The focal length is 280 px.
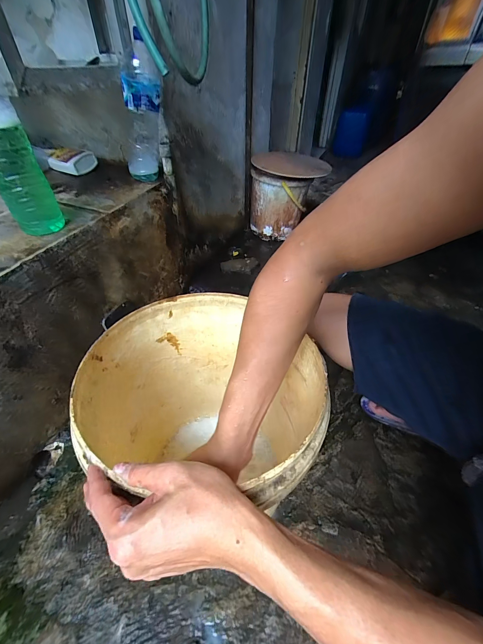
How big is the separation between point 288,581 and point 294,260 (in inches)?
10.29

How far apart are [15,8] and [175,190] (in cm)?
54.1

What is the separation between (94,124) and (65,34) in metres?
0.189

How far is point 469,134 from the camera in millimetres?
163

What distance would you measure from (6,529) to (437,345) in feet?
3.110

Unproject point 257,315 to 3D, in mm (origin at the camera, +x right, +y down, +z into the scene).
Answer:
(18, -7, 306)

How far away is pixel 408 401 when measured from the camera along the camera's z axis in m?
0.473

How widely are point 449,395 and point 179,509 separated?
452mm

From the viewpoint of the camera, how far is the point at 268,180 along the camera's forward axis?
4.338ft

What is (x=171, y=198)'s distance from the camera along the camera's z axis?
0.881 m

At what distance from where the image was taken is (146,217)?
792 mm

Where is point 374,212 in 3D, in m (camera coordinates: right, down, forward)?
(0.108, -0.089, 0.227)

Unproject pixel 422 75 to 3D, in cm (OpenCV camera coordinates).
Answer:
(46.3, -63.0, 71.1)

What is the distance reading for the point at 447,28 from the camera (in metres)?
0.657

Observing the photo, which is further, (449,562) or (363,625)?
(449,562)

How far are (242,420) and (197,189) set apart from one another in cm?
99.4

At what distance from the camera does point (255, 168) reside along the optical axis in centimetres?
134.3

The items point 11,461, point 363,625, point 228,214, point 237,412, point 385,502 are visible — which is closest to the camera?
point 363,625

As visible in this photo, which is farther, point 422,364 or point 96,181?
point 96,181

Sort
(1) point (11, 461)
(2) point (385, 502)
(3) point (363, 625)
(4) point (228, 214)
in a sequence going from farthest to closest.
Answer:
(4) point (228, 214), (1) point (11, 461), (2) point (385, 502), (3) point (363, 625)

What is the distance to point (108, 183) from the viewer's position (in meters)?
0.828

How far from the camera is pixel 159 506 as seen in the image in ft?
0.654

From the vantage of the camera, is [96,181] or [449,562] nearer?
[449,562]
